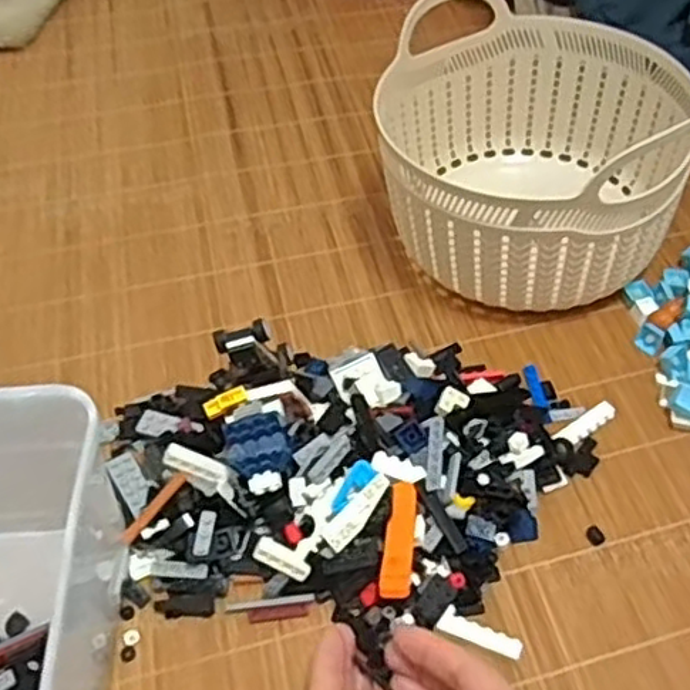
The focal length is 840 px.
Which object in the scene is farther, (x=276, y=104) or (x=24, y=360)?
(x=276, y=104)

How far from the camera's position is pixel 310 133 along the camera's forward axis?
769 mm

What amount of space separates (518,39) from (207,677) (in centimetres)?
51.3

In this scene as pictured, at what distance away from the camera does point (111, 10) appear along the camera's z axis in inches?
36.95

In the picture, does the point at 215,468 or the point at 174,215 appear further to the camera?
the point at 174,215

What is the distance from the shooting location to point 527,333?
59.2 centimetres

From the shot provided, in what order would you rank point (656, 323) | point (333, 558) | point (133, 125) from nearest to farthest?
point (333, 558), point (656, 323), point (133, 125)

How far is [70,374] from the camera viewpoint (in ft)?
1.98

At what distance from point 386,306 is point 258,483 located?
0.631ft

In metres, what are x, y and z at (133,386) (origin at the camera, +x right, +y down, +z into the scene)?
(-0.141, 0.027, 0.592)

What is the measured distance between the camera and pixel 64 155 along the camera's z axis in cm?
76.8

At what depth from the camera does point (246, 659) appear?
0.46 metres

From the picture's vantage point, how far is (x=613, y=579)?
0.47 metres

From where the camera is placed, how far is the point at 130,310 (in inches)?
25.23

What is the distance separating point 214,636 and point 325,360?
189mm

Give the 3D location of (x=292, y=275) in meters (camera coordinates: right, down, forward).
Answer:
(-0.039, -0.053, 0.649)

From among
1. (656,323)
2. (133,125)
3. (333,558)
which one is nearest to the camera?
(333,558)

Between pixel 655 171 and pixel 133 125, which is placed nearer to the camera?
pixel 655 171

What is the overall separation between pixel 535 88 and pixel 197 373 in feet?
1.19

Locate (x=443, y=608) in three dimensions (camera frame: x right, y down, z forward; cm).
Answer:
(5.4, 14.4, 45.9)

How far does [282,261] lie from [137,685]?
31.9 cm

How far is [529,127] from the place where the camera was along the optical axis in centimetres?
70.7

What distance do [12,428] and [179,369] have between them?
0.526ft
